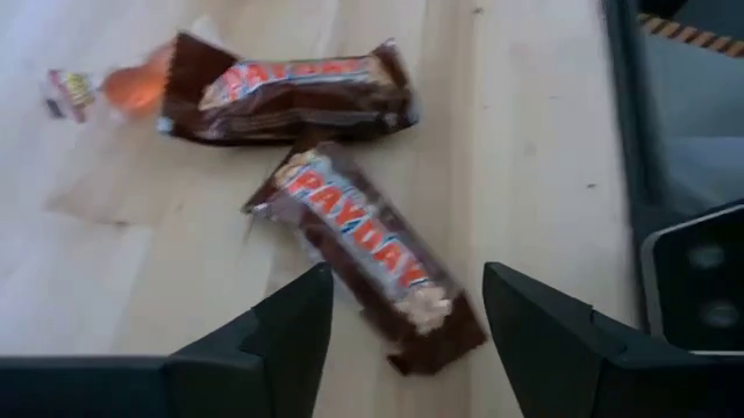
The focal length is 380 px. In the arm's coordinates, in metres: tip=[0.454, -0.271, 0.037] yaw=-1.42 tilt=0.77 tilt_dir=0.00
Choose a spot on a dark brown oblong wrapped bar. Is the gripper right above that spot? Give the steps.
Dark brown oblong wrapped bar: pixel (366, 251)
Going straight down, the gripper lands at: (401, 287)
Offset right in the picture ≈ -0.012 m
Offset up in the picture ≈ 0.011 m
Picture right, in the arm's axes = (cos(yaw), sin(yaw)) = (cos(-1.42), sin(-1.42)) = (0.150, -0.989)
Picture up, in the arm's axes = (-sin(yaw), cos(yaw)) = (0.989, 0.150)
Move = offset right × picture right + offset up × picture up = -0.012 × (0.150, -0.989) + 0.011 × (0.989, 0.150) = (0.009, 0.014) m
Target = tip + move = (0.454, -0.271) + (0.009, 0.014) = (0.463, -0.257) m
Distance to move = √(0.009² + 0.014²) = 0.017 m
Lined up (within 0.02 m)? 0.017 < 0.02, so yes
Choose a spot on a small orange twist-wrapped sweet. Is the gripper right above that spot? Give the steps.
Small orange twist-wrapped sweet: pixel (128, 86)
Going straight down, the gripper lands at: (401, 287)
Offset right in the picture ≈ -0.107 m
Offset up in the picture ≈ 0.080 m
Picture right, in the arm's axes = (cos(yaw), sin(yaw)) = (cos(-1.42), sin(-1.42)) = (0.150, -0.989)
Picture up, in the arm's axes = (-sin(yaw), cos(yaw)) = (0.989, 0.150)
Move = offset right × picture right + offset up × picture up = -0.107 × (0.150, -0.989) + 0.080 × (0.989, 0.150) = (0.063, 0.118) m
Target = tip + move = (0.454, -0.271) + (0.063, 0.118) = (0.517, -0.153) m
Distance to move = √(0.063² + 0.118²) = 0.134 m
Lined up (within 0.02 m)? 0.134 ≥ 0.02, so no
